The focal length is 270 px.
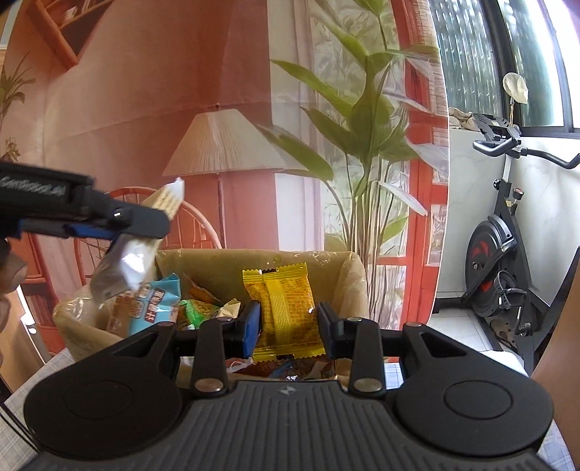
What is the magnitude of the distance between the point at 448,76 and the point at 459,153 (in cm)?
60.6

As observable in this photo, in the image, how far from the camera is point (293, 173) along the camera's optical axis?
51.8 cm

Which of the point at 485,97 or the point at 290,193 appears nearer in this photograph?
the point at 290,193

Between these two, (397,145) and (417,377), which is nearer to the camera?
(417,377)

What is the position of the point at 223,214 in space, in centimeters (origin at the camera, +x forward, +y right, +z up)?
(53.5, -12.9, 5.6)

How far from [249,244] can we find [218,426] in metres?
0.521

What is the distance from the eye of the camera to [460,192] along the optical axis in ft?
4.357

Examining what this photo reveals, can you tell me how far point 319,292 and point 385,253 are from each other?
1.013ft

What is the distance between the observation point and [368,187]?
0.525 m

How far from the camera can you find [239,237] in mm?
553

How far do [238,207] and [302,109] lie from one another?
231 mm

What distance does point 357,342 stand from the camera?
79mm

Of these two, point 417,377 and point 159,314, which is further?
point 159,314

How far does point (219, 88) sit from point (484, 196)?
1.540 meters

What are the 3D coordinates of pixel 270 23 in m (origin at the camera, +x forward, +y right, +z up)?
(0.415, -0.036, 0.441)

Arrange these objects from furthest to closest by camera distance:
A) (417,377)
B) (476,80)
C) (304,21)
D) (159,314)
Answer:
(476,80), (304,21), (159,314), (417,377)

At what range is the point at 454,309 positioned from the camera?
1332mm

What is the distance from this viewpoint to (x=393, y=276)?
582mm

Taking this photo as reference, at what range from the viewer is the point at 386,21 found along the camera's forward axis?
41.7 cm

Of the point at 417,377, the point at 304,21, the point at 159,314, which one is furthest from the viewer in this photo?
the point at 304,21

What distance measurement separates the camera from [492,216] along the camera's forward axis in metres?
1.039

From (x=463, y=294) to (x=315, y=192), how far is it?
1.274 meters

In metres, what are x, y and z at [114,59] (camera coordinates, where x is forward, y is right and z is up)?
(0.404, -0.387, 0.406)
